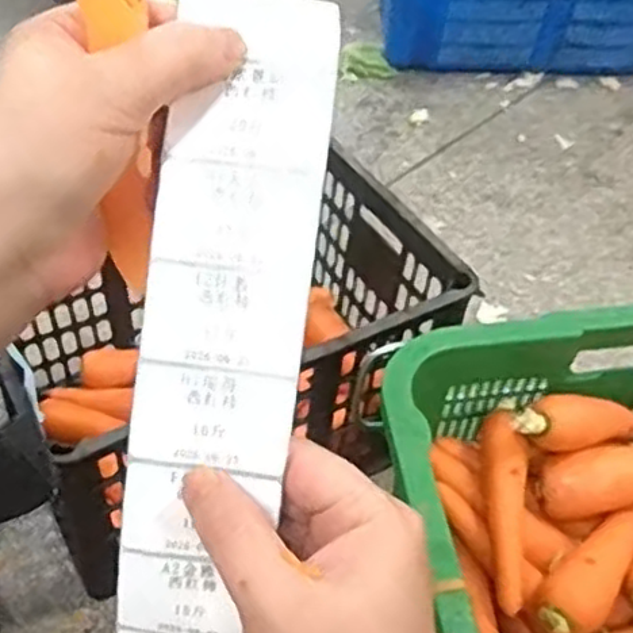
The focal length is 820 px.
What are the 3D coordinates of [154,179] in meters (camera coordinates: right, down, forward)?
(-0.052, -0.043, 0.261)

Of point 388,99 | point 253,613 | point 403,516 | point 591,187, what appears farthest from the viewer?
point 388,99

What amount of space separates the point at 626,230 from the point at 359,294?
561 millimetres

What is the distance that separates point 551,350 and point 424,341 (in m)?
0.12

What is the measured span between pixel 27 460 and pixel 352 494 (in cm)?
10.8

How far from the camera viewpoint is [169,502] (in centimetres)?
26.0

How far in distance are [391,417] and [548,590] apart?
0.19 m

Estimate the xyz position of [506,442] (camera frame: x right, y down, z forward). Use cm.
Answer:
(16.5, 11.5, 74.9)

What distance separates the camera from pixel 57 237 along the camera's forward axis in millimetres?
239

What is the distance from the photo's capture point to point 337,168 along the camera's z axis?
3.370 ft

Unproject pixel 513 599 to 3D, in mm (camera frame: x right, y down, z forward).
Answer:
(161, 238, 690)

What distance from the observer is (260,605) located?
0.22 m

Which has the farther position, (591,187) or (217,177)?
(591,187)

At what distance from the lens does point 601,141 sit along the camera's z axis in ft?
5.25

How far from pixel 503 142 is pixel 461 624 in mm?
1184

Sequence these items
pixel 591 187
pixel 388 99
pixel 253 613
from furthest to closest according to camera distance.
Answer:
pixel 388 99 → pixel 591 187 → pixel 253 613

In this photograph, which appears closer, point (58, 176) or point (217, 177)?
point (58, 176)

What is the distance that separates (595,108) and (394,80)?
385mm

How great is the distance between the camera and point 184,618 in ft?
0.88

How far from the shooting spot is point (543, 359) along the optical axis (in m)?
0.77

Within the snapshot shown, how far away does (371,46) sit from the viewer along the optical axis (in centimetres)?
178.3

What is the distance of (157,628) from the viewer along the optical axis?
272 mm

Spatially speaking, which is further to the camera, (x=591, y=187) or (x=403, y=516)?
(x=591, y=187)
